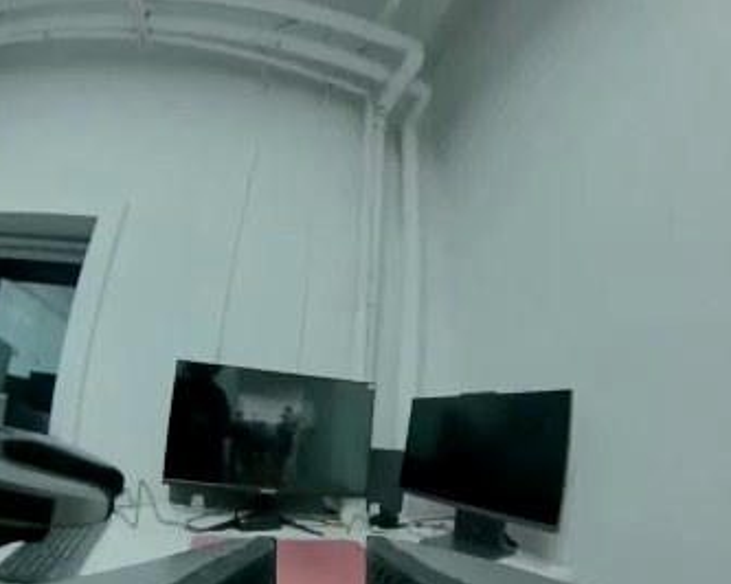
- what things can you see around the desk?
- there are two monitors, a keyboard, some cables and a pinkish-red mat on a white desk.
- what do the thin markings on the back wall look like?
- they're thin, dark, roughly vertical lines running down the pale wall.
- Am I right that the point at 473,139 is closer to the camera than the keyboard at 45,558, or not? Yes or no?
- no
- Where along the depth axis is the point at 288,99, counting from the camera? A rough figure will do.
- 172 cm
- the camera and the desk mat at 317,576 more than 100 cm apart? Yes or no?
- no
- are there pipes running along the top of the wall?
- yes, white ones
